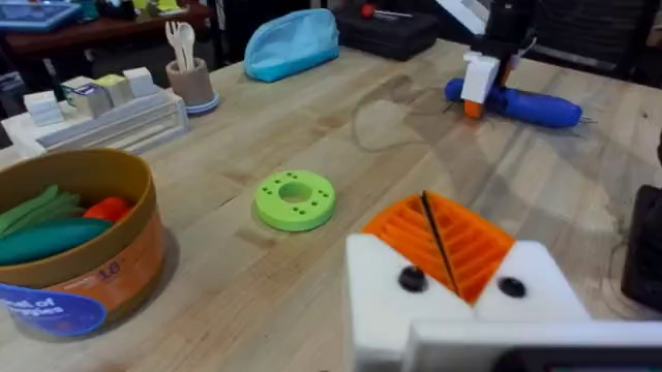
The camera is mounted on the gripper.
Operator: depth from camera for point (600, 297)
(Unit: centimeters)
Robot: about 34.4 centimeters
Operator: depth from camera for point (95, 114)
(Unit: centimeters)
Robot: about 47.2 centimeters
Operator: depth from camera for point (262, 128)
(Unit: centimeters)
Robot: about 56.5 centimeters
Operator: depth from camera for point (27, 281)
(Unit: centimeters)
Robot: about 24.2 centimeters
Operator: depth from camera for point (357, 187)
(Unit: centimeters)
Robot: about 45.9 centimeters
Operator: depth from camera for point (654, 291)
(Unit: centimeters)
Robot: about 33.8 centimeters
